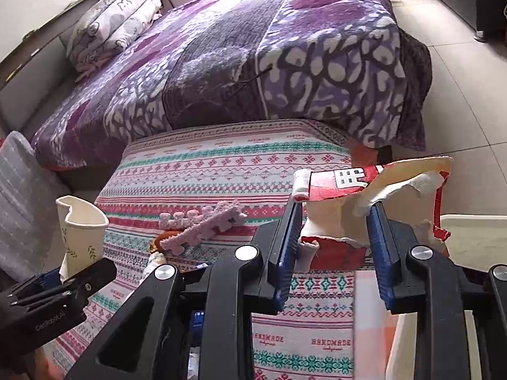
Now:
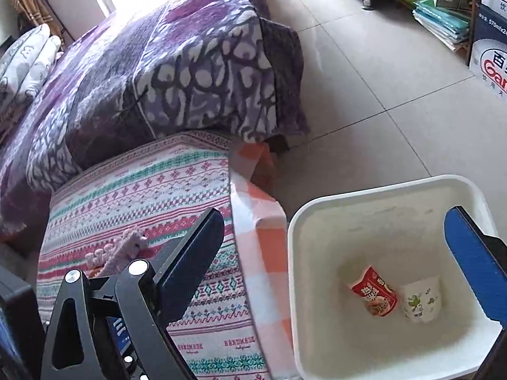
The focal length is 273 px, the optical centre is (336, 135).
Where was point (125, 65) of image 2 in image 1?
[244, 39]
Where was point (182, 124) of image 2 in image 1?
[301, 111]
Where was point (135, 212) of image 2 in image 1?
[235, 185]
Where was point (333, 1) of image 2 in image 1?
[446, 25]
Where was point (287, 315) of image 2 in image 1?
[392, 324]
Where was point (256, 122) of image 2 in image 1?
[380, 127]
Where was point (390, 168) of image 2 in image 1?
[485, 202]
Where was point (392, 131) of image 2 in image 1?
[492, 166]
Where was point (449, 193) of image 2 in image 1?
out of view
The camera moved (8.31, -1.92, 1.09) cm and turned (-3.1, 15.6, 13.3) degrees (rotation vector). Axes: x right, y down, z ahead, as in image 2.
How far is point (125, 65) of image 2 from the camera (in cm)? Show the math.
Match in image 1: (244, 39)
Lens distortion: too large to triangulate
Depth by eye ≈ 48.2 cm
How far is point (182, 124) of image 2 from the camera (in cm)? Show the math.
Match in image 1: (301, 111)
Lens distortion: too large to triangulate
Depth by eye ≈ 46.2 cm
